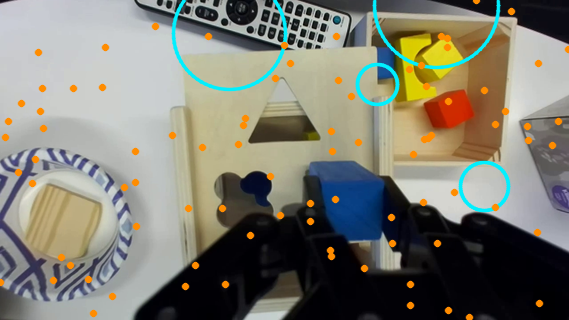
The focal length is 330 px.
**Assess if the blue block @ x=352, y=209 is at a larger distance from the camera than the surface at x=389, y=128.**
No

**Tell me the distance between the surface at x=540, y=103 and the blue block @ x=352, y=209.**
About 32.0cm

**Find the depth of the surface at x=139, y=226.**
About 34.8cm

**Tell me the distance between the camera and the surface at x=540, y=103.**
About 34.8cm

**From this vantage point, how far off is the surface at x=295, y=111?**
About 21.8cm

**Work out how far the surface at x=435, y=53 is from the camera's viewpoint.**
About 30.7cm

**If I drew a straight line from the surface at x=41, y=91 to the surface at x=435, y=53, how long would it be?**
About 38.7cm

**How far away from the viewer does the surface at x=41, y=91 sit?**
About 32.6cm

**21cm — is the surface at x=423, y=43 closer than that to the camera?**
No

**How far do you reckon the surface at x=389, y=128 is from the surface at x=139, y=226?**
About 27.9cm

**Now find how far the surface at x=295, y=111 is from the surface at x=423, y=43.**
About 17.0cm

